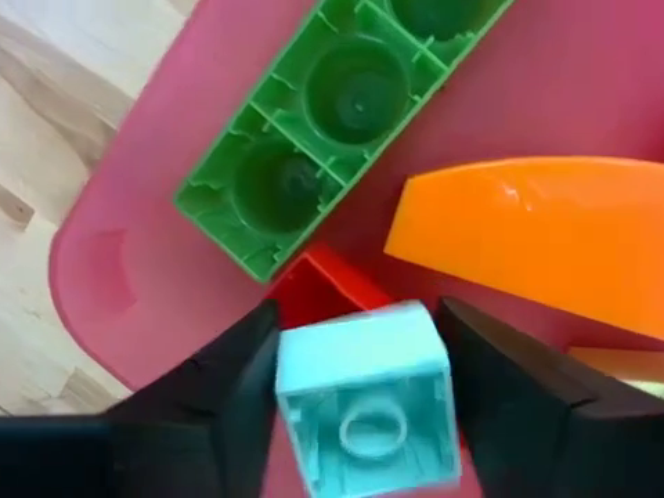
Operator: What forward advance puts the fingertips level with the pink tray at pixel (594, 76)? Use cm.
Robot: Something like 3.6 cm.
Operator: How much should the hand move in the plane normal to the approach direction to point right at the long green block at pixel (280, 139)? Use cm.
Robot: Aligning the claw with the long green block at pixel (280, 139) in the end effector's frame takes 2.2 cm to the left and 4.1 cm up.
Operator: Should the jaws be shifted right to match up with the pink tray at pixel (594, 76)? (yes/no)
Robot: yes
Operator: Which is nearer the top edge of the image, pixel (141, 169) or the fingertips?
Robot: Pixel (141, 169) is closer to the top edge than the fingertips.
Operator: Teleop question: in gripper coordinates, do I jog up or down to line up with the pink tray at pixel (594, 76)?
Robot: For pointing at the pink tray at pixel (594, 76), the required vertical shift in the tool frame is up.
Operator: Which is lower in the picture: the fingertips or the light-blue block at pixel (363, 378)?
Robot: The light-blue block at pixel (363, 378) is lower in the picture.
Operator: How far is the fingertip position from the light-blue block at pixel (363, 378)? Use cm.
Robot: Around 2.9 cm to the light-blue block at pixel (363, 378).
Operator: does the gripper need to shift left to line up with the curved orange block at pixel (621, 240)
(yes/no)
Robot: no
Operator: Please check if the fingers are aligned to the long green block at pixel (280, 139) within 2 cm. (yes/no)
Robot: no
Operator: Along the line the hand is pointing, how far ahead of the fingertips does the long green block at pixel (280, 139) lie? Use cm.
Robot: Roughly 2.4 cm.
